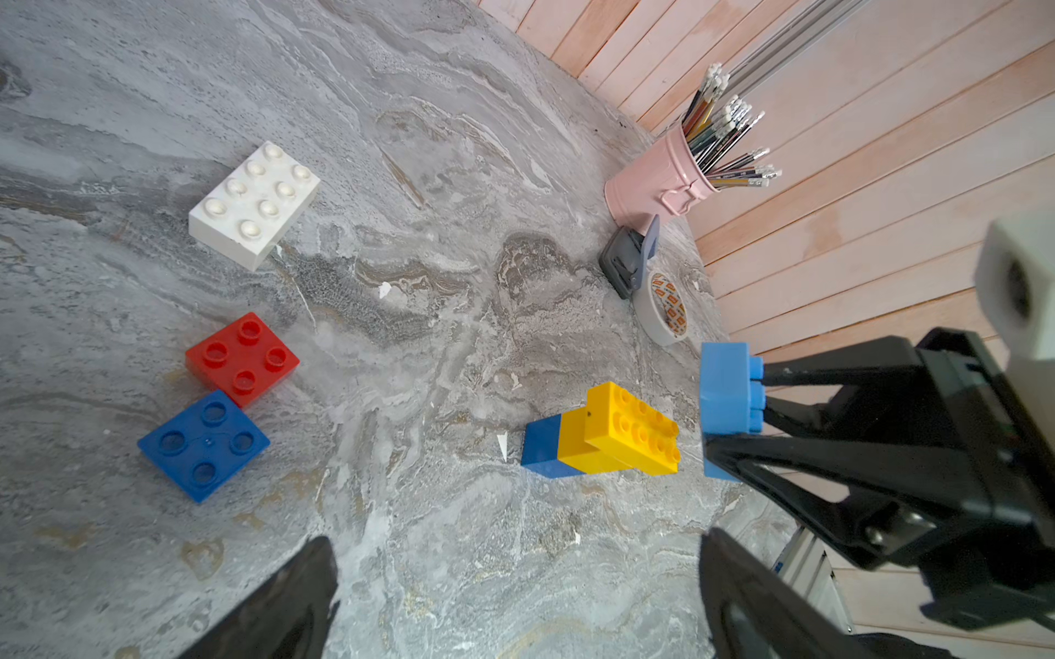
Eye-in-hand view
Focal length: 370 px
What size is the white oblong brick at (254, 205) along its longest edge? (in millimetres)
65 millimetres
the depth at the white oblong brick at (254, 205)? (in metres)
0.193 metres
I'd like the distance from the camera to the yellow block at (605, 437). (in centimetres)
20.3 centimetres
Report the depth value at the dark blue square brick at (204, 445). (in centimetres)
15.1 centimetres
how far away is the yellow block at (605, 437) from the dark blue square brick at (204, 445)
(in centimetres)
18.4 centimetres
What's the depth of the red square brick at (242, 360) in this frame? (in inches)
6.7 inches
